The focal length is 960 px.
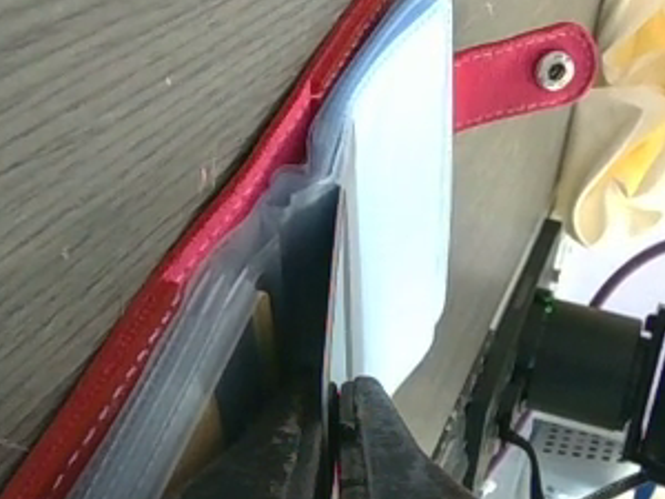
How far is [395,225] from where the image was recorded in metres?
0.18

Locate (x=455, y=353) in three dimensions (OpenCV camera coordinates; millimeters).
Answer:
(46, 39, 360)

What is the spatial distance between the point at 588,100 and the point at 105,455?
538 mm

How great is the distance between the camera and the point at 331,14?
0.497ft

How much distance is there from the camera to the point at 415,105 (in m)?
0.17

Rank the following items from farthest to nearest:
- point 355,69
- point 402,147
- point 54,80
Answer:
point 402,147
point 355,69
point 54,80

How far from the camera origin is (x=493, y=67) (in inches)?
8.68

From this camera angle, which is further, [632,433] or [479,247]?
[632,433]

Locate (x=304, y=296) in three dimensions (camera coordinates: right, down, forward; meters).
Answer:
(-0.004, 0.007, 0.135)

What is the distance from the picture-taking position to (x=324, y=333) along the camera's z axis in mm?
138

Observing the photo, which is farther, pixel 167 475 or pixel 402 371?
pixel 402 371

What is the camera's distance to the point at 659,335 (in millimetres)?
481

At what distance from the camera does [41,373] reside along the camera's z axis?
9.6 cm

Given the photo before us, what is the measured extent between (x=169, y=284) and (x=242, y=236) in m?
0.01

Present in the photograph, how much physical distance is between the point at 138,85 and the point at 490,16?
193 mm

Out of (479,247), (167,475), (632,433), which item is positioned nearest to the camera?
(167,475)

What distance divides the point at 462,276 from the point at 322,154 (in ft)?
0.67

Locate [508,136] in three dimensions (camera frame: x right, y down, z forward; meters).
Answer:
(0.066, -0.042, 0.362)

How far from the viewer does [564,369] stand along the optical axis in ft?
1.60

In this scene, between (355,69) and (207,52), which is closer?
(207,52)

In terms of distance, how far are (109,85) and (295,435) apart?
45 millimetres

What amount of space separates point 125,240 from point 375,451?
3.6 centimetres

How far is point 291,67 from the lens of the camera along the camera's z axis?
141 millimetres
